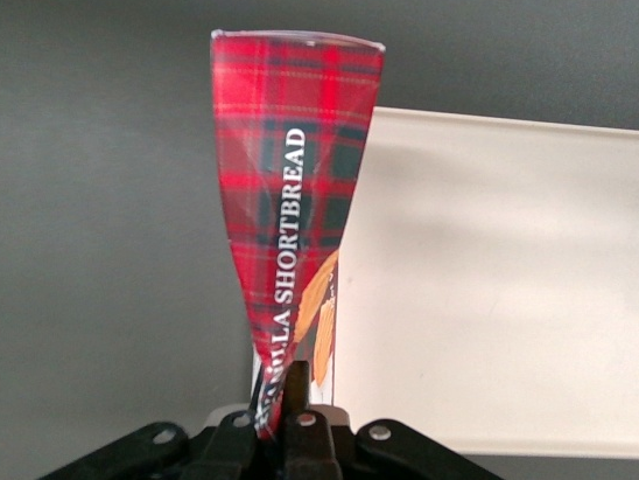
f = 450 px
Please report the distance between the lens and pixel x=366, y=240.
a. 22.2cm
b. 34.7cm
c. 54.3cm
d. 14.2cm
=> b
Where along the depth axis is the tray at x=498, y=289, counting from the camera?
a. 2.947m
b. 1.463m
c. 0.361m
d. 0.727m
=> c
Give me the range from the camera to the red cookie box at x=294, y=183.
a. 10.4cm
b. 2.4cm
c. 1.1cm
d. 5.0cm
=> a
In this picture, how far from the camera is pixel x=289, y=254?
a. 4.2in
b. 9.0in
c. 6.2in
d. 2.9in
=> a
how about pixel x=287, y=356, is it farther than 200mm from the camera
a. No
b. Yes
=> a
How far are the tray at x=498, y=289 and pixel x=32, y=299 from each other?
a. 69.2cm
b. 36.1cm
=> b
